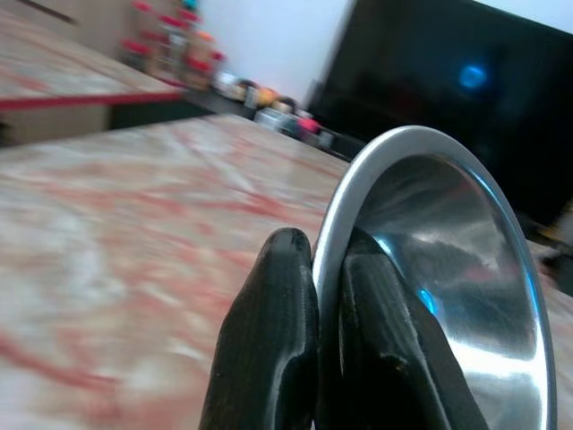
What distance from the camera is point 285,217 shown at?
0.505m

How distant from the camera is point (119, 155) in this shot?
50.9cm

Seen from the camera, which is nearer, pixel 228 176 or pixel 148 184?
pixel 148 184

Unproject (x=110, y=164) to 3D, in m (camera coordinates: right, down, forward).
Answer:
(-0.236, -0.066, 0.479)

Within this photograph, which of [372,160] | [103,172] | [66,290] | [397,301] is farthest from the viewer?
[103,172]

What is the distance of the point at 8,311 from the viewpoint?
24.9cm

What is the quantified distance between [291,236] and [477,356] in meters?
0.120

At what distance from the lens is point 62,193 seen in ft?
1.268

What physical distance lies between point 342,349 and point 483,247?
11.4cm

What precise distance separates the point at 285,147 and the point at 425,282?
0.708 meters

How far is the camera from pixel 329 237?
3.13 inches

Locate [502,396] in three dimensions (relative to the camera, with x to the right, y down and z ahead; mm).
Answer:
(86, 73, 144)

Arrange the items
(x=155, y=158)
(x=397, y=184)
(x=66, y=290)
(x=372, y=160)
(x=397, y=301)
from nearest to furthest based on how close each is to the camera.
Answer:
1. (x=397, y=301)
2. (x=372, y=160)
3. (x=397, y=184)
4. (x=66, y=290)
5. (x=155, y=158)

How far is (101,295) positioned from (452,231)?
0.857 ft

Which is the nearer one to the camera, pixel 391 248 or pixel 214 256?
pixel 391 248

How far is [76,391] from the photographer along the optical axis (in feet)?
0.714

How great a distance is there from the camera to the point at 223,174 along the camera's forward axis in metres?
0.566

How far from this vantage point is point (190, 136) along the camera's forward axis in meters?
0.670

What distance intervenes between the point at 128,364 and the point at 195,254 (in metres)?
0.140

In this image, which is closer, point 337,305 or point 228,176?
point 337,305

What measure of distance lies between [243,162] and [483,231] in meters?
0.524

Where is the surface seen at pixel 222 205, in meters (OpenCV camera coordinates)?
(-0.087, -0.011, 0.477)

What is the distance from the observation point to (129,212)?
1.295ft
